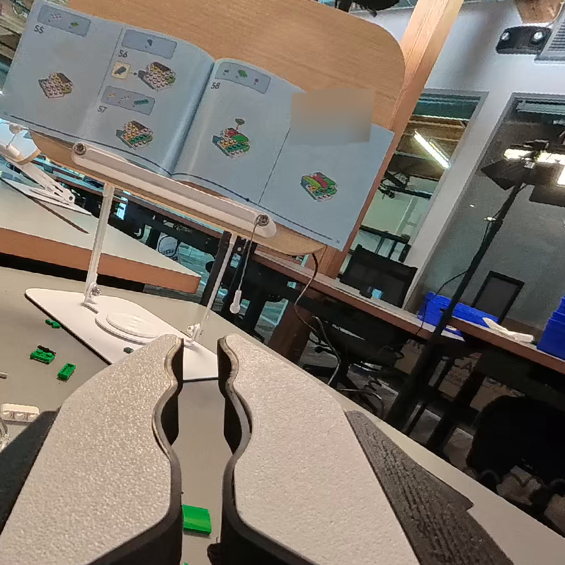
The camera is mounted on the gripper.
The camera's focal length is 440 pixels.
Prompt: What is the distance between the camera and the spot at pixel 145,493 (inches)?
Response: roughly 2.6 in

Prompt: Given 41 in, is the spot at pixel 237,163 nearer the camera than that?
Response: yes

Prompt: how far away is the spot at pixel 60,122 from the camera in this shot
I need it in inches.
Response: roughly 17.5 in

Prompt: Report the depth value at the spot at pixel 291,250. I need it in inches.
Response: roughly 18.2 in

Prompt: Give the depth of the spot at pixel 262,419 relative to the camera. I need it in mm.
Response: roughly 88 mm

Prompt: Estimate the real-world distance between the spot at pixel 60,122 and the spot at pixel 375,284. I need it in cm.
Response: roughly 293.3 cm

